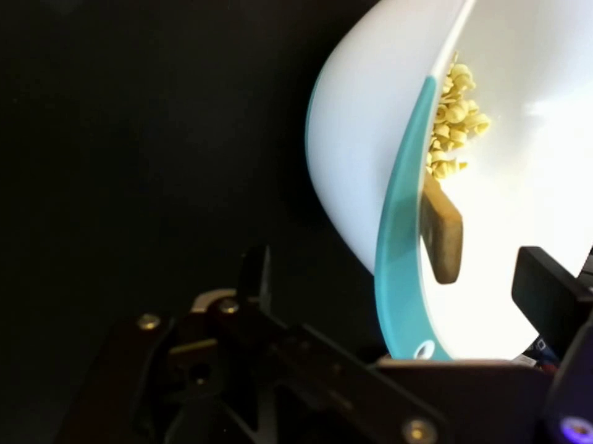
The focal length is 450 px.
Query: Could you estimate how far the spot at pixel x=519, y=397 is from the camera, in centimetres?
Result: 8.5 centimetres
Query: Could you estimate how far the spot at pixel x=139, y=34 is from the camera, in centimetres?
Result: 25.8 centimetres
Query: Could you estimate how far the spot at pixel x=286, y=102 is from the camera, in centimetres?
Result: 33.4 centimetres
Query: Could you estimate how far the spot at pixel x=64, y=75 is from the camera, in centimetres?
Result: 23.9 centimetres
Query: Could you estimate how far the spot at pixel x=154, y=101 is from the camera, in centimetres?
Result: 27.2 centimetres
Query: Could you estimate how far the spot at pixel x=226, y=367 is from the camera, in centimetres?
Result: 11.7 centimetres
